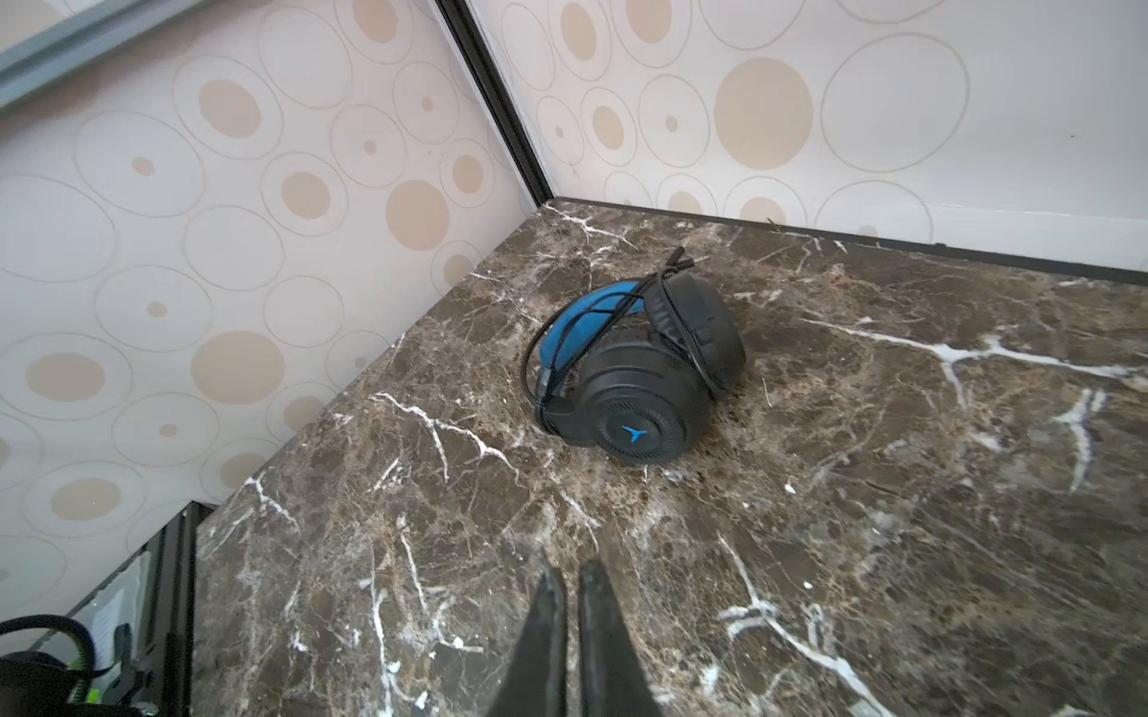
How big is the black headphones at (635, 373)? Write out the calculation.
Physical size ≈ 17.4 cm
Endpoints: (537, 422), (734, 324)
Apparent size = √((734 − 537)² + (422 − 324)²) = 220 px
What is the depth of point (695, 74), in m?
0.433
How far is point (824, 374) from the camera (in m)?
0.317
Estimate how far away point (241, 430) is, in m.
0.603
